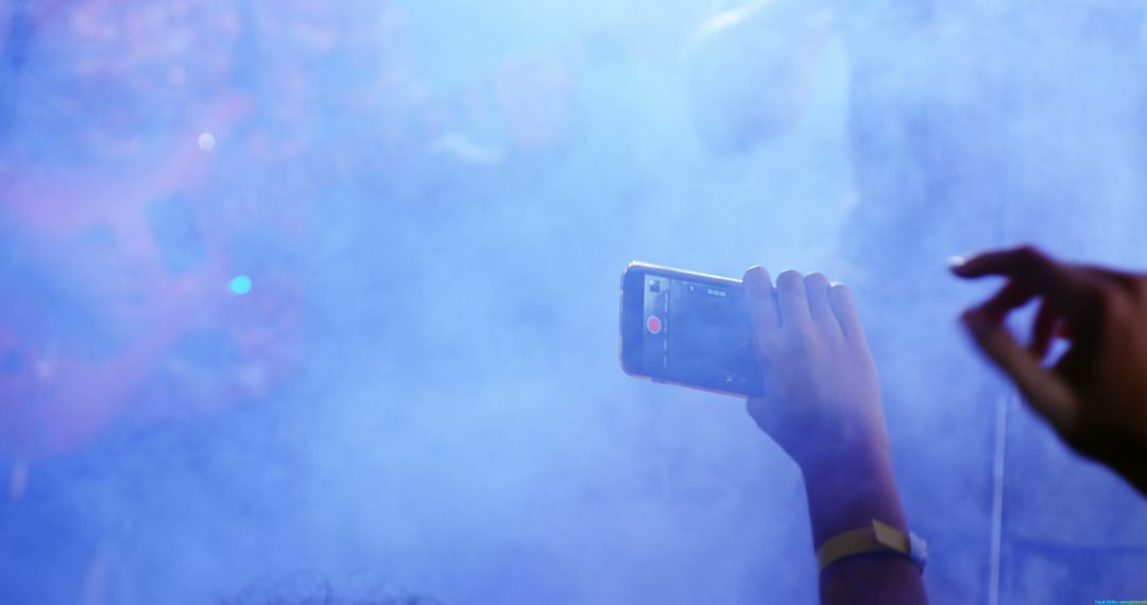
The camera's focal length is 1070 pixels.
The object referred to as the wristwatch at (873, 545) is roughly 54 mm long.
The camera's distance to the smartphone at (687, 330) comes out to 692 mm.
